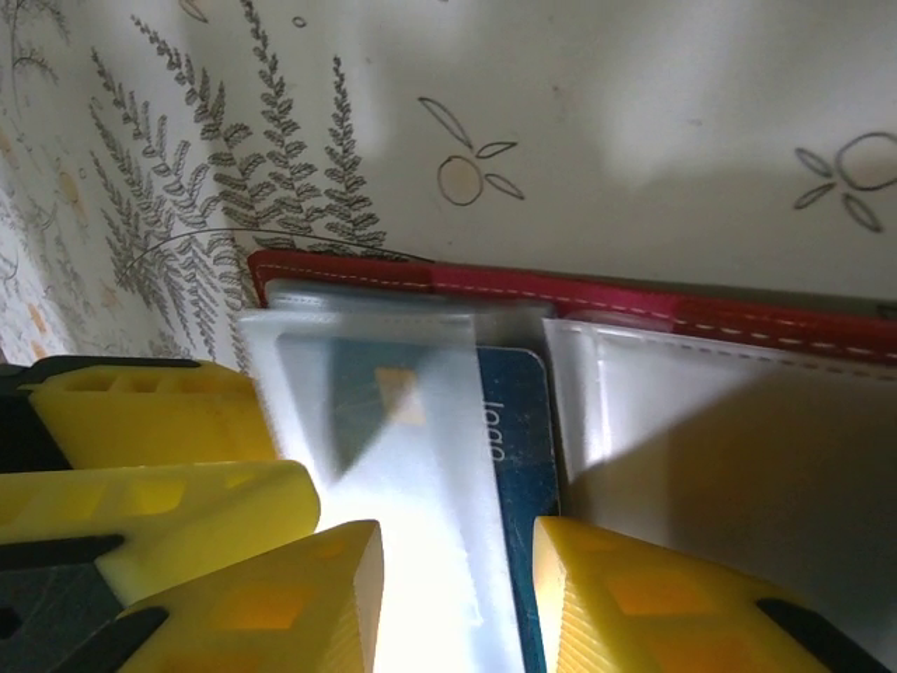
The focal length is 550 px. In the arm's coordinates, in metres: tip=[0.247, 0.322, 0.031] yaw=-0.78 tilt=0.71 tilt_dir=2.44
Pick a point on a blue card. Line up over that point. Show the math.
Blue card: at (519, 463)
Going straight down, the gripper lands at: (492, 512)
Offset right in the picture ≈ 0.004 m
Offset up in the picture ≈ 0.013 m
Picture right, in the arm's axes = (cos(yaw), sin(yaw)) = (cos(-0.78), sin(-0.78)) = (0.711, -0.703)
Picture up, in the arm's axes = (-sin(yaw), cos(yaw)) = (0.703, 0.711)
Move = offset right · picture right + offset up · picture up = 0.004 · (0.711, -0.703) + 0.013 · (0.703, 0.711) = (0.012, 0.006) m
New position = tip + move = (0.247, 0.322) + (0.012, 0.006) = (0.259, 0.328) m
Length of the move = √(0.012² + 0.006²) = 0.013 m
Lined up before moving (within 0.02 m)? 0.013 < 0.02, so yes
